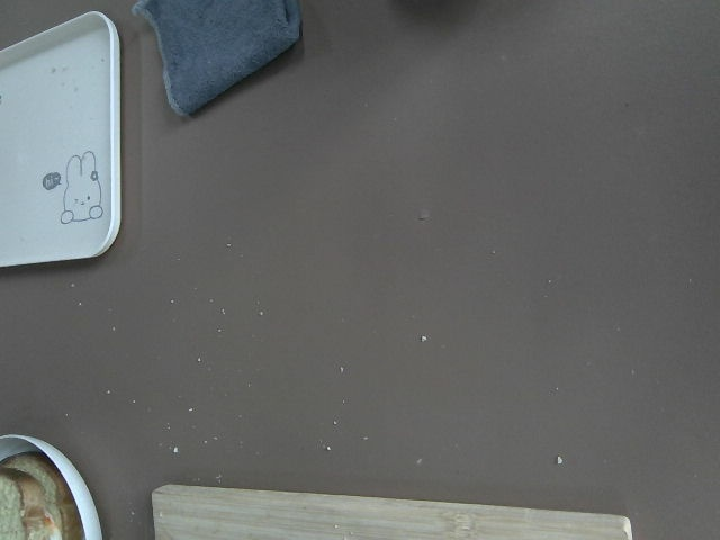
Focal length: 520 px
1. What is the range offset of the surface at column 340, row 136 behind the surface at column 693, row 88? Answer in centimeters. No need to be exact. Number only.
9
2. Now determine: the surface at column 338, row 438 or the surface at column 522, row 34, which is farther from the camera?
surface at column 338, row 438
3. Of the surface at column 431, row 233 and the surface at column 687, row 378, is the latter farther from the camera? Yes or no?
no
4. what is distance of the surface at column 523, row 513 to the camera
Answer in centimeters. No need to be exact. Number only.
28
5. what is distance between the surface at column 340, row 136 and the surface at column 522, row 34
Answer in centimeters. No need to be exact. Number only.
13
